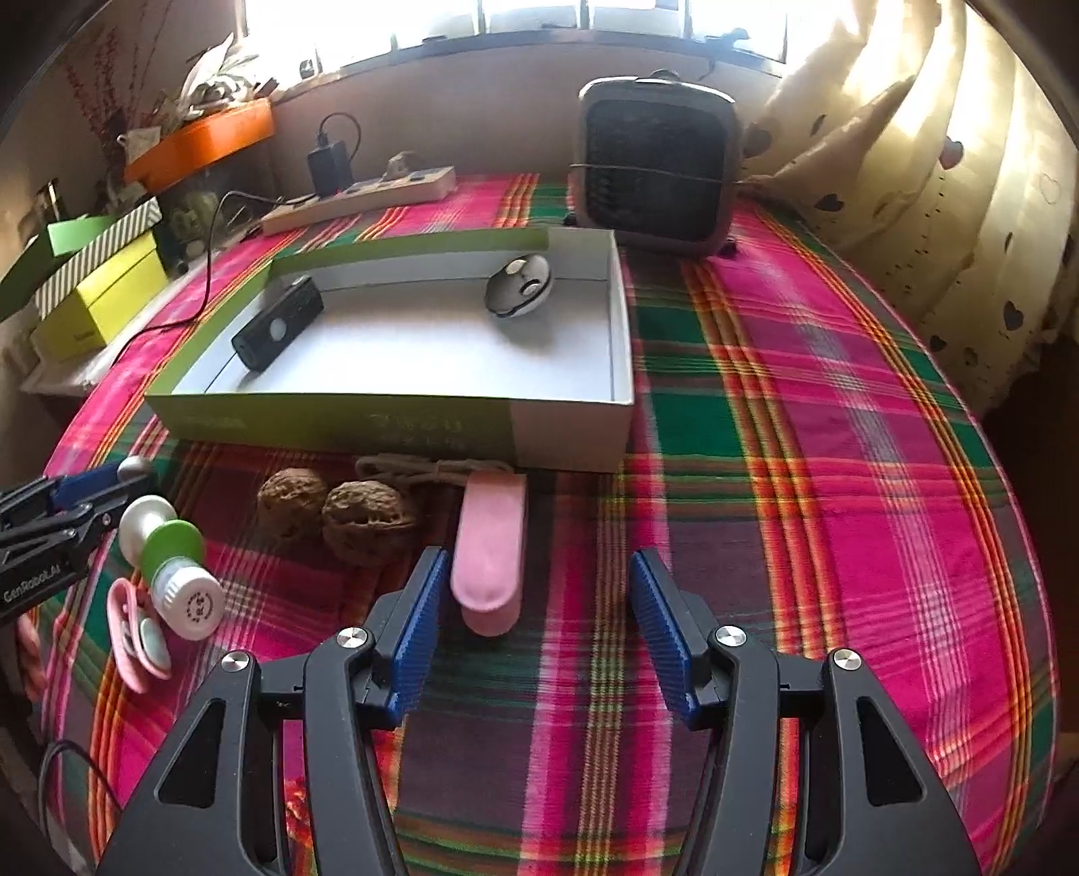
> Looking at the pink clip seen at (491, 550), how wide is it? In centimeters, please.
Roughly 1.9 centimeters
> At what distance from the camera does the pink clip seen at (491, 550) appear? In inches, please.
Roughly 4.2 inches
